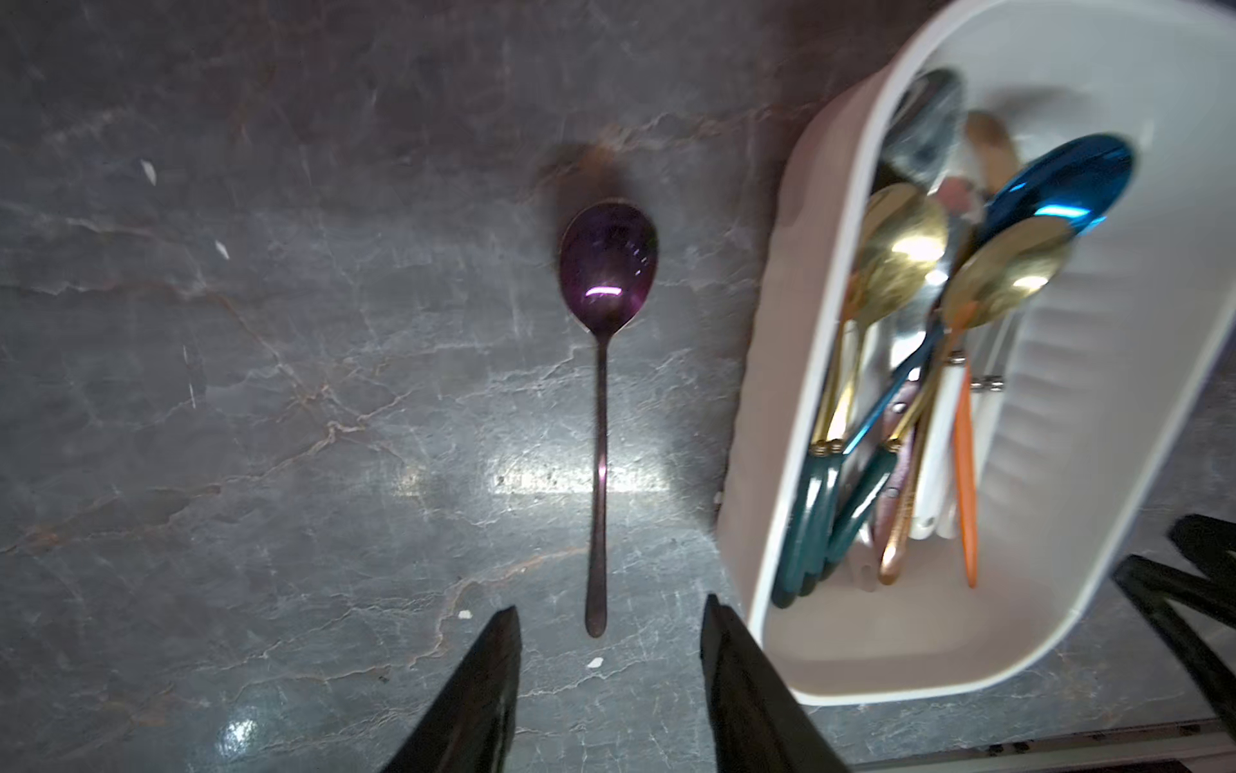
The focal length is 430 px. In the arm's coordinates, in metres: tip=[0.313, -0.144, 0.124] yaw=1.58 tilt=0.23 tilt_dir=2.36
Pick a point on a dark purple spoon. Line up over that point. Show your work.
Dark purple spoon: at (605, 281)
Spot straight below the gripper: (574, 423)
Error right in the image ≈ 0.012 m
Error up in the image ≈ 0.062 m
Image right, in the arm's axes = (cos(yaw), sin(yaw)) = (cos(1.58), sin(1.58)) = (-0.009, 1.000)
Image up, in the arm's axes = (-sin(yaw), cos(yaw)) = (-1.000, -0.009)
Move = error right * image right + error up * image up = 0.012 * (-0.009, 1.000) + 0.062 * (-1.000, -0.009) = (-0.062, 0.011) m
Target = tip + move = (0.313, -0.144) + (-0.062, 0.011) = (0.251, -0.133) m
Length of the move = sqrt((-0.062)^2 + 0.011^2) = 0.063 m
Lined up to begin with (within 0.02 m)? 0.063 >= 0.02, so no
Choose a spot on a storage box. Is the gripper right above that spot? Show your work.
Storage box: at (1071, 536)
Spot straight below the gripper: (574, 423)
Error right in the image ≈ 0.221 m
Error up in the image ≈ -0.047 m
Image right, in the arm's axes = (cos(yaw), sin(yaw)) = (cos(1.58), sin(1.58)) = (-0.009, 1.000)
Image up, in the arm's axes = (-sin(yaw), cos(yaw)) = (-1.000, -0.009)
Move = error right * image right + error up * image up = 0.221 * (-0.009, 1.000) + (-0.047) * (-1.000, -0.009) = (0.045, 0.221) m
Target = tip + move = (0.313, -0.144) + (0.045, 0.221) = (0.358, 0.077) m
Length of the move = sqrt(0.045^2 + 0.221^2) = 0.226 m
Lined up (within 0.02 m)? 0.226 >= 0.02, so no
